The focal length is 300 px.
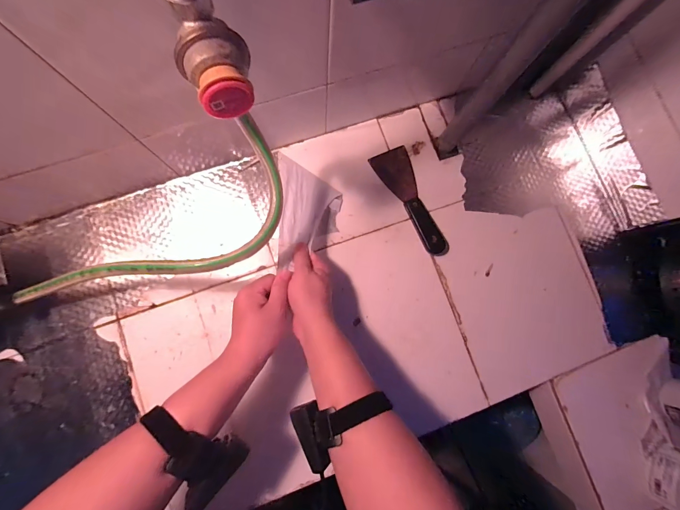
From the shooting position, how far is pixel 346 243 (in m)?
0.503

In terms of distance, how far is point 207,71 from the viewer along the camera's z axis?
0.193 m

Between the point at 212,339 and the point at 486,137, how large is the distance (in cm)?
57.8

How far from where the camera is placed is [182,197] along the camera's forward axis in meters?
0.492

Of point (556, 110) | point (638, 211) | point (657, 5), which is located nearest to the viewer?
point (657, 5)

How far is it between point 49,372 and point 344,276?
46.1cm

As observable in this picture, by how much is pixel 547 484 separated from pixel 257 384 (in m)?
0.728

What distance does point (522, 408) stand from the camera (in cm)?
78.6

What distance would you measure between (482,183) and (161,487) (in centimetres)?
58.7

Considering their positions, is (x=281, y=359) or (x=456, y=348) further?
(x=281, y=359)

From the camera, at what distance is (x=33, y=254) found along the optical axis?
0.471 metres

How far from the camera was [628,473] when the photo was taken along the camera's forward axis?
1.621 feet

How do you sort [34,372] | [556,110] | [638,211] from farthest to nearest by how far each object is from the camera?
[556,110]
[638,211]
[34,372]

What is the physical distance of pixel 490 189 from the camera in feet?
1.732

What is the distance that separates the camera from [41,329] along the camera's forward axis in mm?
453

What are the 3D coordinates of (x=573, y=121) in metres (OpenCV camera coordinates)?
(0.427, -0.244, 0.550)

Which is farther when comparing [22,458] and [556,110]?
[556,110]

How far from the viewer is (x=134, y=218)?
1.579ft

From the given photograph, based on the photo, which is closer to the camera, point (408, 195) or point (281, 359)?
point (408, 195)

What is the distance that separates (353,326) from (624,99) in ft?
1.830

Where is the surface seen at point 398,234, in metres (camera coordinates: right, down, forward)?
(0.099, -0.035, 0.503)

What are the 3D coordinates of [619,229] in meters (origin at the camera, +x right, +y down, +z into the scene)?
(0.498, -0.046, 0.535)

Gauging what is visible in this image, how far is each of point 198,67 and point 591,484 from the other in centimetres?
76.9
